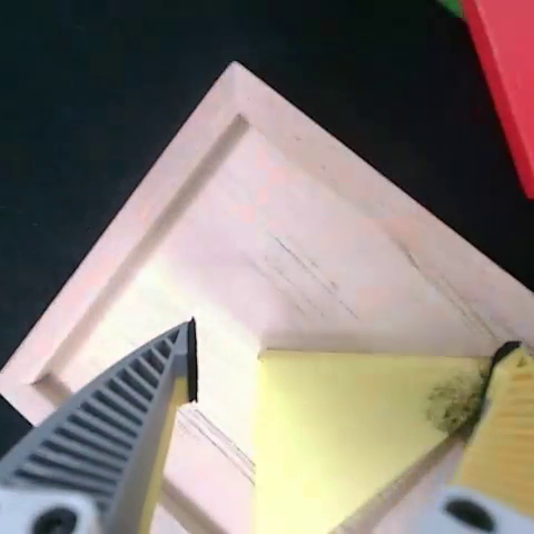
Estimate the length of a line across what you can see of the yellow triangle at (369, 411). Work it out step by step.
Physical size ~ 4.0 cm
Edges: (366, 500), (372, 355)
Apparent size = sqrt((372 - 366)**2 + (500 - 355)**2) = 145 px
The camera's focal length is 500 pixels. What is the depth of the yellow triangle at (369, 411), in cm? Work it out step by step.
Depth = focal length * physical size / apparent size = 500 * 4.0 / 145 = 13.8 cm
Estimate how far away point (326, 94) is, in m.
0.137
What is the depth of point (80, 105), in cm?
15.1
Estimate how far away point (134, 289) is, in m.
0.151
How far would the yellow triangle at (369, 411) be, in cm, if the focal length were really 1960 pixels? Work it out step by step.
Depth = focal length * physical size / apparent size = 1960 * 4.0 / 145 = 54.1 cm
